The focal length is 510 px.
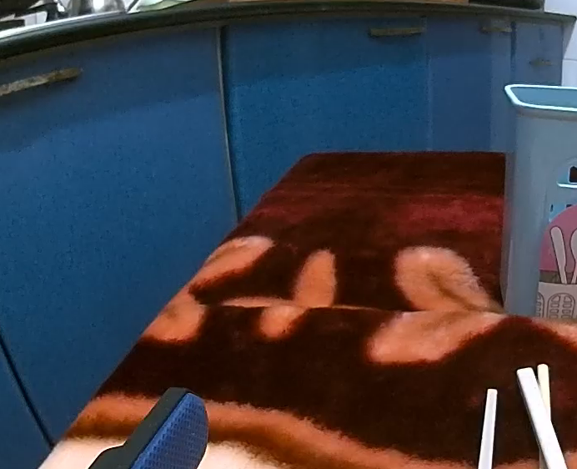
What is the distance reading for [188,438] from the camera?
0.107 meters

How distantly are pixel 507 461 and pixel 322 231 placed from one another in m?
0.236

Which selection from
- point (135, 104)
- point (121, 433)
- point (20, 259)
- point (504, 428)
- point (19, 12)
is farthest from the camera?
point (19, 12)

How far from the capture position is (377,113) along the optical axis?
89.5cm

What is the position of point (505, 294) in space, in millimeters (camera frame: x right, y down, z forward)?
(117, 33, 261)

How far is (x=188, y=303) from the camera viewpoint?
0.309 meters

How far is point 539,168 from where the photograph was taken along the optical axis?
209mm

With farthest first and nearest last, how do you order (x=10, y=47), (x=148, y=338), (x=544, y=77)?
(x=544, y=77) → (x=10, y=47) → (x=148, y=338)

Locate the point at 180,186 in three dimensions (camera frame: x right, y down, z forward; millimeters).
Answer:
(-145, -62, 673)

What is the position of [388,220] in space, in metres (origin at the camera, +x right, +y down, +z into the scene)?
(0.073, -0.010, 0.376)

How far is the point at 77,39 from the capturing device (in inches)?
20.70

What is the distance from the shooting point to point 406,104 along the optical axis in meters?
0.939

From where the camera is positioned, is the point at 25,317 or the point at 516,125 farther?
the point at 25,317

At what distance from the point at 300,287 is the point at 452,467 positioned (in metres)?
0.175

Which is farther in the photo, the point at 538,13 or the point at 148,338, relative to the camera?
the point at 538,13

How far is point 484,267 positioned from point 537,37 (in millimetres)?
1232

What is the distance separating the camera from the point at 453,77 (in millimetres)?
1018

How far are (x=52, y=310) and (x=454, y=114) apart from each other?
0.868 meters

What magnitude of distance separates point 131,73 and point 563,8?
1379 millimetres

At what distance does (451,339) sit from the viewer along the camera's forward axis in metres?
0.230

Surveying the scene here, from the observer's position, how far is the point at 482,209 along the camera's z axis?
0.374 m

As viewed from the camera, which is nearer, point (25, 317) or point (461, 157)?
point (461, 157)

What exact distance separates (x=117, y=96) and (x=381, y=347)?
19.04 inches
